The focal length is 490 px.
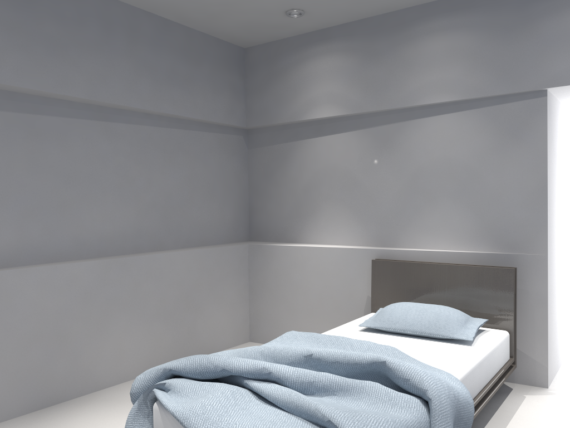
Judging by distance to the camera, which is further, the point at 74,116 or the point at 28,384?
the point at 74,116

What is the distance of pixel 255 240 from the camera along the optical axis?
15.9 ft

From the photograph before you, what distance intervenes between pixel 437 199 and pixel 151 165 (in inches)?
88.4

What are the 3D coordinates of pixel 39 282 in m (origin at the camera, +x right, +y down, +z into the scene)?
(-1.54, 0.43, 3.10)

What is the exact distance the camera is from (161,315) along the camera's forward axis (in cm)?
380

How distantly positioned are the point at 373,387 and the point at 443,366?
26.2 inches

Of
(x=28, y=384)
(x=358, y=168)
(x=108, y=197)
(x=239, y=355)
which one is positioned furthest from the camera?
(x=358, y=168)

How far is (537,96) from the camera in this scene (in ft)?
10.9

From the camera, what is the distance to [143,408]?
222 cm

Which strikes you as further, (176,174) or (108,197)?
(176,174)

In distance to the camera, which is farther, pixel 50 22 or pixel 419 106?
pixel 419 106

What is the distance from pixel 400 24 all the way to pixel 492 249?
6.03ft

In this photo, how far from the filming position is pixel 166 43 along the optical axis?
12.8 ft

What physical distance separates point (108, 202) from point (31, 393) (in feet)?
4.44

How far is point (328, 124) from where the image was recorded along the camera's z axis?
4301mm

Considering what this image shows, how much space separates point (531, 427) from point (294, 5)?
3.19m

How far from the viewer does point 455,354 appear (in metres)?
2.72

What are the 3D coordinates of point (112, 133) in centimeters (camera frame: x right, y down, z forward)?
(-128, -60, 365)

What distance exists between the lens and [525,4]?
3.30 m

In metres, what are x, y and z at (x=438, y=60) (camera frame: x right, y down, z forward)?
(1.13, -1.13, 3.65)

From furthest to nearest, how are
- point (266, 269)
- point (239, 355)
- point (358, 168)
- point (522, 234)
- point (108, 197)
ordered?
1. point (266, 269)
2. point (358, 168)
3. point (108, 197)
4. point (522, 234)
5. point (239, 355)

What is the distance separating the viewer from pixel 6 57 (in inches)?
115

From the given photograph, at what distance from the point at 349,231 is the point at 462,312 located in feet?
4.21
